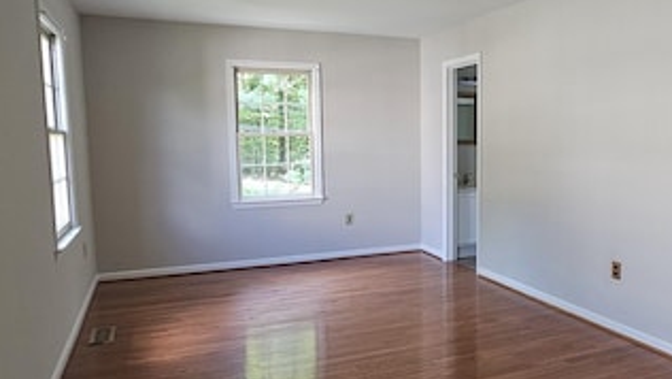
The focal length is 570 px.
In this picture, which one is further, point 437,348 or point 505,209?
point 505,209

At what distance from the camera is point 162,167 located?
18.8 feet

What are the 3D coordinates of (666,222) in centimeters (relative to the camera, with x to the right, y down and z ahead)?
(201, 20, 325)

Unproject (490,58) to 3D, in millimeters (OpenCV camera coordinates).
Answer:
(1396, -1167, 5006)

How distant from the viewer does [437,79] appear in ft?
19.9

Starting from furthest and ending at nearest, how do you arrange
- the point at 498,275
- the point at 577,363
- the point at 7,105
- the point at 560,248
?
the point at 498,275
the point at 560,248
the point at 577,363
the point at 7,105

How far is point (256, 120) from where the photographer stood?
6.02 meters

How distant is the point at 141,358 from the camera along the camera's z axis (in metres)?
3.70

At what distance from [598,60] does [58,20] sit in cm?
364

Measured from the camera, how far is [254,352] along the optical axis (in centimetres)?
372

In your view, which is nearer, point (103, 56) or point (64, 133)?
point (64, 133)

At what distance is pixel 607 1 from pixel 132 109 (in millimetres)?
4172

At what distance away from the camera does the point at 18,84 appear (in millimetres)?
2775

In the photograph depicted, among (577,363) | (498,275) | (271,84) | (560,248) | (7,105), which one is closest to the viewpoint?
(7,105)

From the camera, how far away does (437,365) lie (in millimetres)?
3346

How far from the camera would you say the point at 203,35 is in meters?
5.74

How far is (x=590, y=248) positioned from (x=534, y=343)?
845 millimetres

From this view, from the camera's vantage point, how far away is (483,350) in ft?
11.6

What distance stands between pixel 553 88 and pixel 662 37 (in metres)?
1.03

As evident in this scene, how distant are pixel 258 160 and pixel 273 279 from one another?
1.28 metres

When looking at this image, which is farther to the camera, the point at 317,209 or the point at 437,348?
the point at 317,209

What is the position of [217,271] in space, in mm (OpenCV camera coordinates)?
(-1142, 824, 5929)

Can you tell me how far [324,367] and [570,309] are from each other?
1945mm
